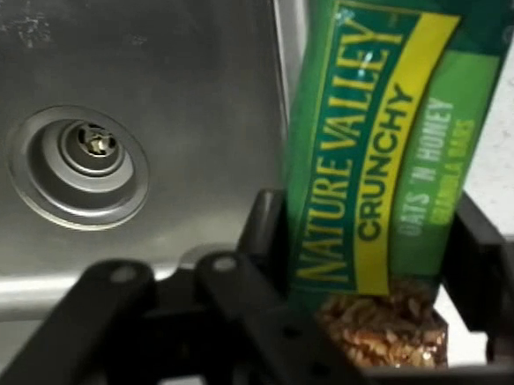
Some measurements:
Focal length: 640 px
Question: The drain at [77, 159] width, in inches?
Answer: 4.5 in

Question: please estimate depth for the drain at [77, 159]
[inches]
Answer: 21.2 in

